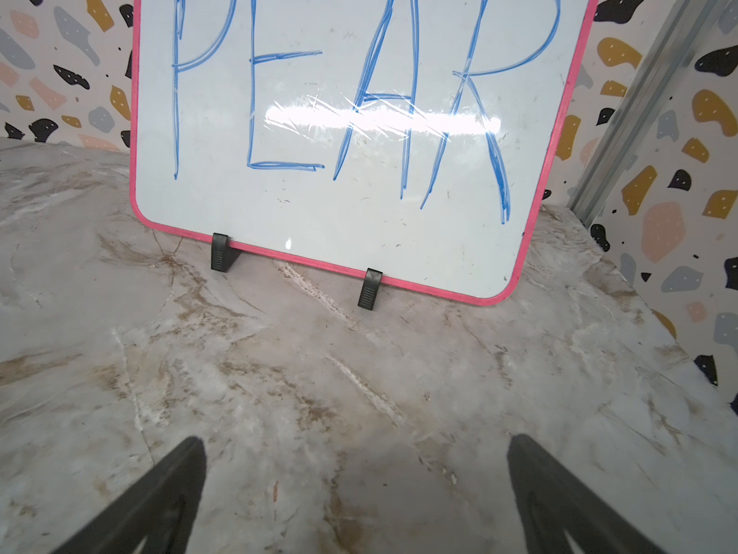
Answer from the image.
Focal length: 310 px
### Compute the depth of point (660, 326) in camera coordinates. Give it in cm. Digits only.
29.1

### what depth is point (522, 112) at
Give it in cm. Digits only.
22.9

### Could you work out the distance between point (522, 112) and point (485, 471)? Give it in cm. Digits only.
22.5

